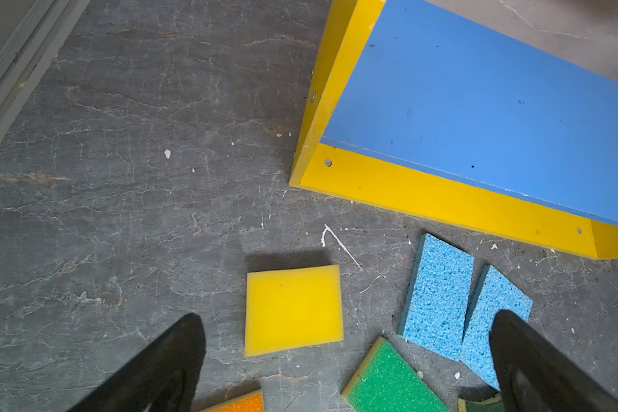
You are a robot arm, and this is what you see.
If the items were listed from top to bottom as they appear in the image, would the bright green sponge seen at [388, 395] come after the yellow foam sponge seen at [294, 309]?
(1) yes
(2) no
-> 1
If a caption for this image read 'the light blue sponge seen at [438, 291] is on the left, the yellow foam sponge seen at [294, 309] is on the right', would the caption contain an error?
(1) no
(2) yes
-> 2
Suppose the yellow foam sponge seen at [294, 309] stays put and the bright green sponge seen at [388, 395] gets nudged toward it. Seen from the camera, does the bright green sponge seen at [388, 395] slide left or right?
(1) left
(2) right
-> 1
